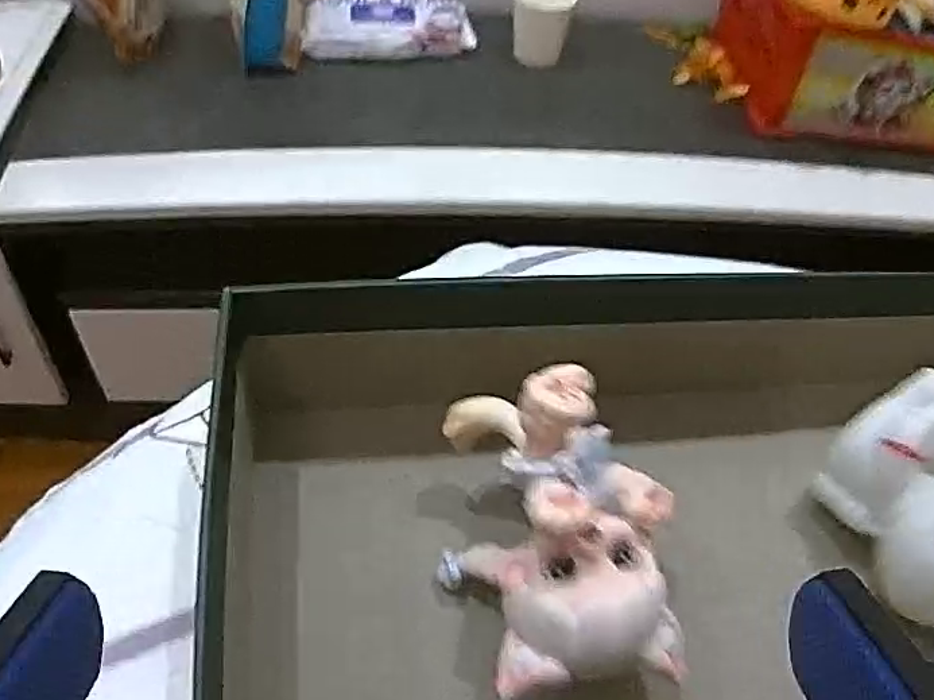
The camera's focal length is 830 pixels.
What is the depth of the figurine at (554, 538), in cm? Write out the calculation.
True span ≈ 7.6 cm
Endpoints: (543, 368), (564, 683)
Apparent span = √((564 - 543)² + (683 - 368)²) = 316 px
Distance = focal length · true span / apparent span = 830 · 7.6 / 316 = 20.0 cm
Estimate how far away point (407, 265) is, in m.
0.829
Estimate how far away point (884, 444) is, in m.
0.209
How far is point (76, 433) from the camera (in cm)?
105.2
